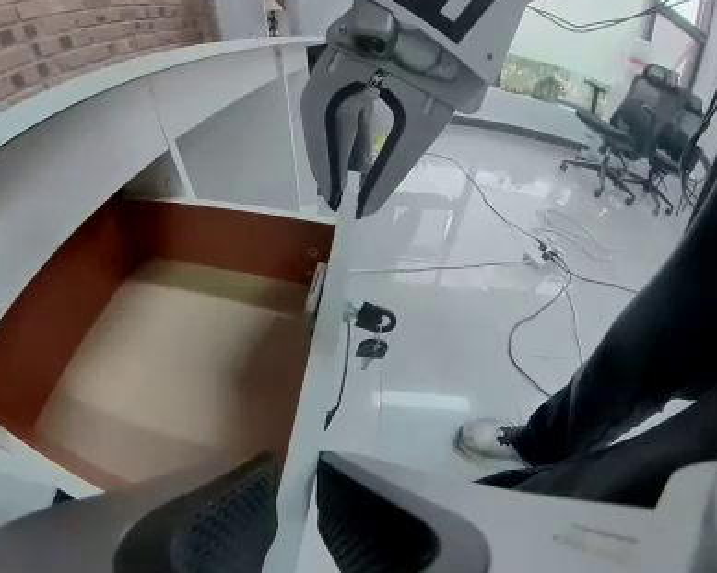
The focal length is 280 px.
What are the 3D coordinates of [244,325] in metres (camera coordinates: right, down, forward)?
(-0.114, 0.038, 0.262)

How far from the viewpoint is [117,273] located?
0.26 m

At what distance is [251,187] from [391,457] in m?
0.82

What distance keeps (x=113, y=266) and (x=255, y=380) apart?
9.19 inches

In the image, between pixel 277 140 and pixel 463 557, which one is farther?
pixel 277 140

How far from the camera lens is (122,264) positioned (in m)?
0.27

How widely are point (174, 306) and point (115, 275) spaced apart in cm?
10.2

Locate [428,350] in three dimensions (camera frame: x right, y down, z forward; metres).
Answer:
(0.206, 0.183, 0.805)

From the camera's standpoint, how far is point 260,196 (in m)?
0.79

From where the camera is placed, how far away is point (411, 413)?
0.68m

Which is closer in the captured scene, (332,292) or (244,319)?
(332,292)

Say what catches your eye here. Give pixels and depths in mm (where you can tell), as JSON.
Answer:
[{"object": "key", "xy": [371, 319]}, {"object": "desk drawer", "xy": [168, 363], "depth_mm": 210}]

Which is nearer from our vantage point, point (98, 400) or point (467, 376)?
point (98, 400)

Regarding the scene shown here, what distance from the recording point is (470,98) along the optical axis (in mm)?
165

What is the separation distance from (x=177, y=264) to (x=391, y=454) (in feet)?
2.01

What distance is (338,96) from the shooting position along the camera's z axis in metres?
0.17

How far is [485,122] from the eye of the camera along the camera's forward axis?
2373 millimetres

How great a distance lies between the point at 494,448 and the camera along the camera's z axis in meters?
0.59
